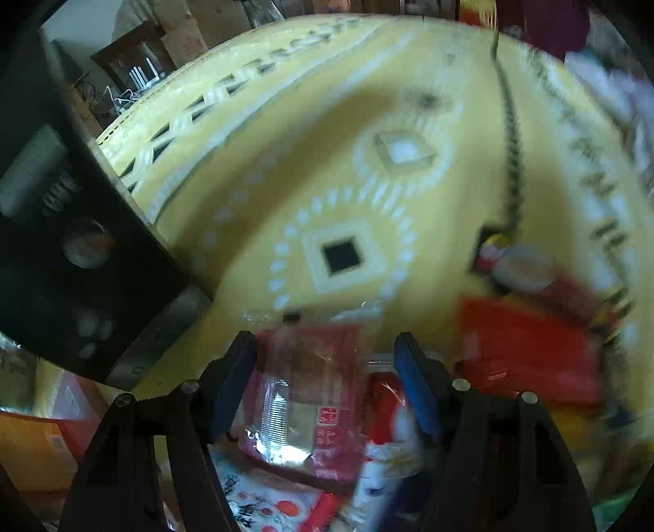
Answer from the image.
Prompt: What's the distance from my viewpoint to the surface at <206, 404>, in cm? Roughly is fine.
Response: 6 centimeters

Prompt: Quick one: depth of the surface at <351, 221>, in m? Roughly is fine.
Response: 0.14 meters

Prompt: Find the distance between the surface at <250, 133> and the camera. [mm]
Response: 200 millimeters

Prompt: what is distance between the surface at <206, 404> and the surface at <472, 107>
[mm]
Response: 314 millimeters

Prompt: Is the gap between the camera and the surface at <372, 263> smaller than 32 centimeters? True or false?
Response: true

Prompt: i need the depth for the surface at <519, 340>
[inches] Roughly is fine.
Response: 4 inches

